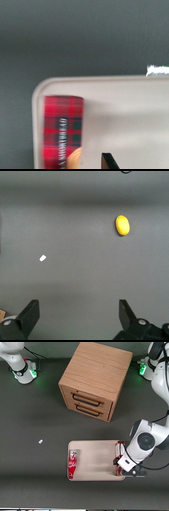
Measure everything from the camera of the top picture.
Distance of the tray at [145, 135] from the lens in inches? About 12.4 in
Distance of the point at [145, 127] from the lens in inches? About 12.4 in
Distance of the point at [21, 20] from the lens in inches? About 11.6 in
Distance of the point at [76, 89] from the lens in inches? About 11.8 in
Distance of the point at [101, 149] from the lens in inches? About 11.7 in
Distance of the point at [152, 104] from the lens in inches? About 12.7 in
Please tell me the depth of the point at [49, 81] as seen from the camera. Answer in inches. About 11.3 in
